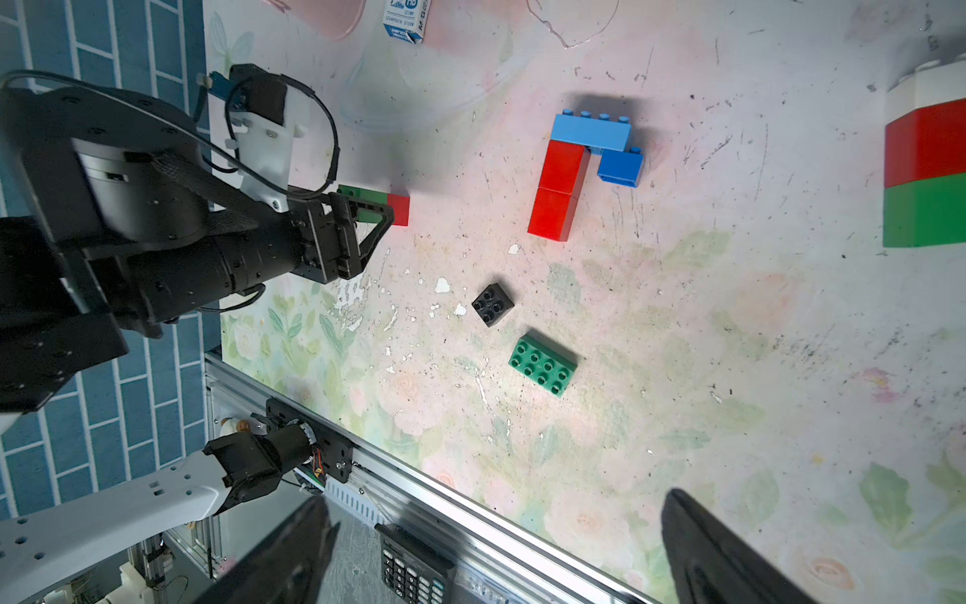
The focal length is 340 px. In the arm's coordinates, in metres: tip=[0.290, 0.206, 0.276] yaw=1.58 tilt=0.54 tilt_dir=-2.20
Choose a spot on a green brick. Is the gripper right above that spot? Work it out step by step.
Green brick: at (535, 359)
Where the gripper would land: (609, 329)
Gap right in the image: about -0.068 m
Gap up in the image: about -0.033 m
Image right, in the arm's axes = (cos(yaw), sin(yaw)) = (cos(1.58), sin(1.58)) = (-0.009, 1.000)
Image up, in the arm's axes = (-sin(yaw), cos(yaw)) = (-1.000, -0.009)
Move = gap right * image right + gap up * image up = -0.068 * (-0.009, 1.000) + (-0.033) * (-1.000, -0.009) = (0.034, -0.068) m
New position = tip + move = (0.290, 0.206) + (0.034, -0.068) = (0.324, 0.138) m
Distance to move = sqrt(0.034^2 + (-0.068)^2) = 0.076 m
Lined up (within 0.02 m)? 0.076 >= 0.02, so no
